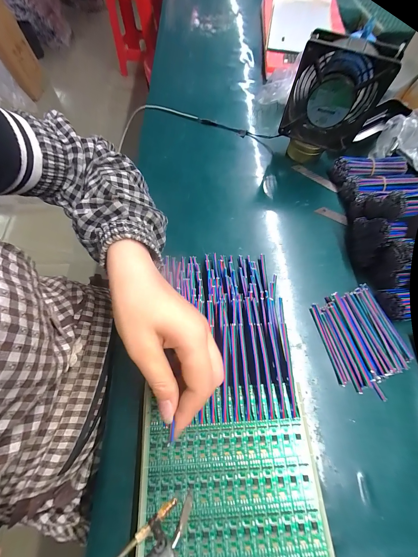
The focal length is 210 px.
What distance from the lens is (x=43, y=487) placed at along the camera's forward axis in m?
0.245

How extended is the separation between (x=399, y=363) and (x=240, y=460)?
0.687 ft

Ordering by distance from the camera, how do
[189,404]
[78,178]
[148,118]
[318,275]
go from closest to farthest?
[189,404], [78,178], [318,275], [148,118]

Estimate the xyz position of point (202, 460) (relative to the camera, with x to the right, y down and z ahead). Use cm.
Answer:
(-0.6, 17.7, 20.8)

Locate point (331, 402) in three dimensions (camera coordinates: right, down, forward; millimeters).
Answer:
(142, 145, 249)

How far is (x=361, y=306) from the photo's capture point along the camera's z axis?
0.278 metres

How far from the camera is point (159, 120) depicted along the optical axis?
1.494ft

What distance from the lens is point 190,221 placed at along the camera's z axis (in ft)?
1.190

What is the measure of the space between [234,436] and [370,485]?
0.150 metres

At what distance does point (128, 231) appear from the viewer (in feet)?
0.642

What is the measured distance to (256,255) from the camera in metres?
0.324

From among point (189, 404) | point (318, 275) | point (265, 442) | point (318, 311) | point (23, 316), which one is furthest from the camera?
point (318, 275)

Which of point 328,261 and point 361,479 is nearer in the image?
point 361,479

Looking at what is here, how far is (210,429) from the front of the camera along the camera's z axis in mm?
218

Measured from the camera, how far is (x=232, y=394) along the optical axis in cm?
23.1

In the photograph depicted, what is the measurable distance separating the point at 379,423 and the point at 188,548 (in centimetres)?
22.8

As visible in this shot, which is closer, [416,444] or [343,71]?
[416,444]

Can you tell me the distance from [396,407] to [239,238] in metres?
0.283

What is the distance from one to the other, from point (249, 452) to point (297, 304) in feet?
0.592

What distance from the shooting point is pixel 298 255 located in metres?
0.328

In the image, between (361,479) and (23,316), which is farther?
(361,479)

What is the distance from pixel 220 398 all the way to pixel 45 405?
0.185 m

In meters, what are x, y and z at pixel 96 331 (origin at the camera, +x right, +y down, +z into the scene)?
(-0.158, 0.074, 0.300)
